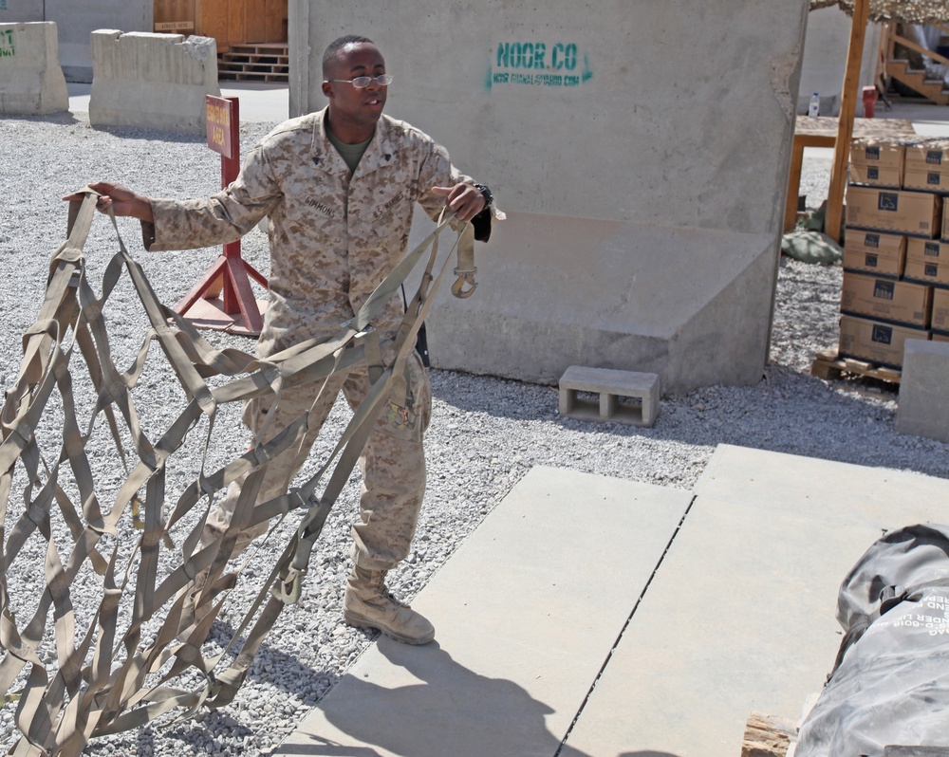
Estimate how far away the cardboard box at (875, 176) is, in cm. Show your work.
Edges: (848, 173), (902, 178)
Physical size ≈ 31.1 cm
Size in pixels = √((902 − 848)² + (178 − 173)²) = 54 px
Focal length ≈ 1090 px
Depth = focal length × physical size ÷ size in pixels = 1090 × 31.1 ÷ 54 = 627.8 cm
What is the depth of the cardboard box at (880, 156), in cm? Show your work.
Edges: (849, 159), (904, 159)
Physical size ≈ 31.7 cm
Size in pixels = 904 − 849 = 55 px
Depth = focal length × physical size ÷ size in pixels = 1090 × 31.7 ÷ 55 = 628.2 cm
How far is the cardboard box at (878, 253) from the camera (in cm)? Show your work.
Edges: (843, 250), (905, 258)
Physical size ≈ 36.4 cm
Size in pixels = √((905 − 843)² + (258 − 250)²) = 63 px
Depth = focal length × physical size ÷ size in pixels = 1090 × 36.4 ÷ 63 = 629.8 cm
